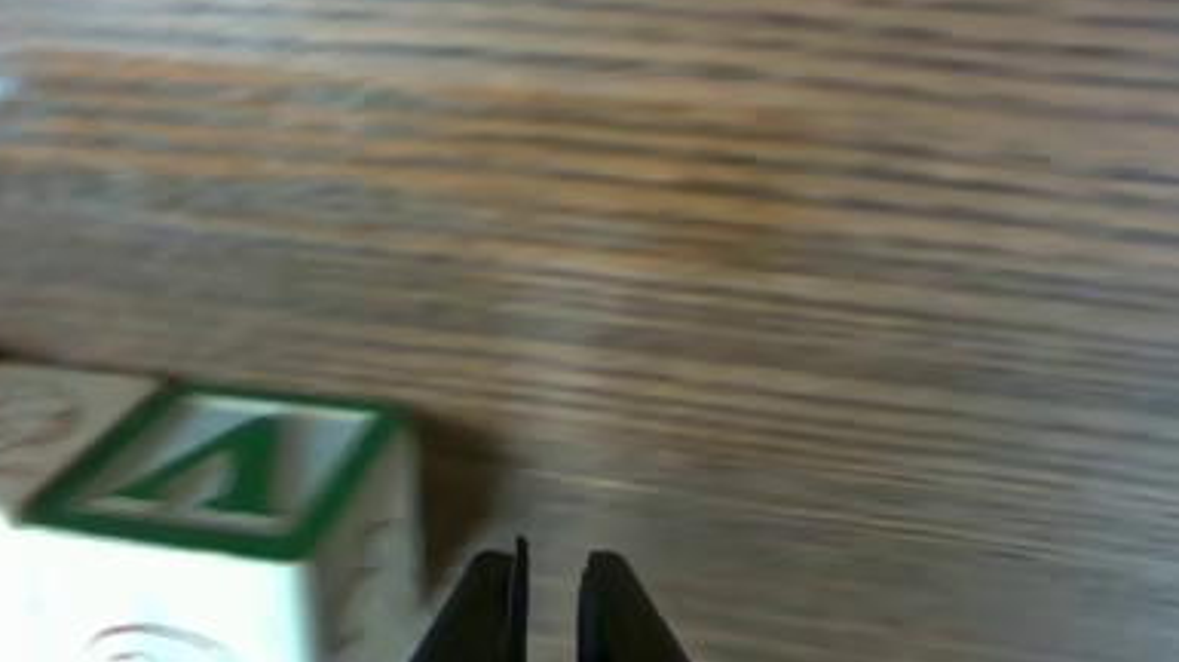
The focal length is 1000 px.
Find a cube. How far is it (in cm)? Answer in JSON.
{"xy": [225, 528], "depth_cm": 9.2}
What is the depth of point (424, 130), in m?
0.101
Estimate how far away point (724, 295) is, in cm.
10.1
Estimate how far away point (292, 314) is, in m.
0.111
